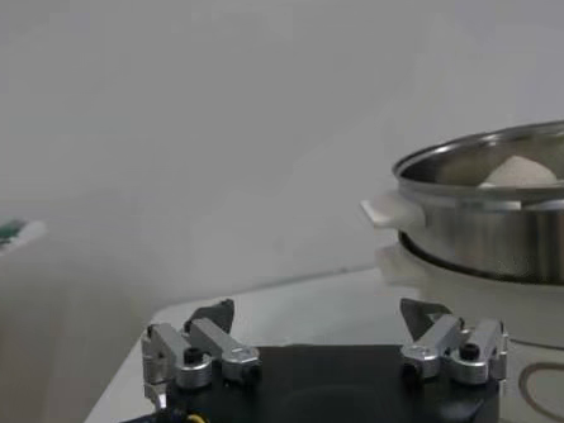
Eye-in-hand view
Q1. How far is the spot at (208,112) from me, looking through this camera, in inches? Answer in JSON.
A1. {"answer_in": 26.0}

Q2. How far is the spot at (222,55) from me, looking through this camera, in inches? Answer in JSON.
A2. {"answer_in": 25.1}

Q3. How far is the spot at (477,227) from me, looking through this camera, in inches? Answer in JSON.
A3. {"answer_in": 12.2}

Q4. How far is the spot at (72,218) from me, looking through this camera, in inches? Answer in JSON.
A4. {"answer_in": 27.6}

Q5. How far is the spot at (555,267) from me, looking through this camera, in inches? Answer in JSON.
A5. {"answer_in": 11.1}

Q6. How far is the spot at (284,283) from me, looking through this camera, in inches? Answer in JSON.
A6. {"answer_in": 29.1}

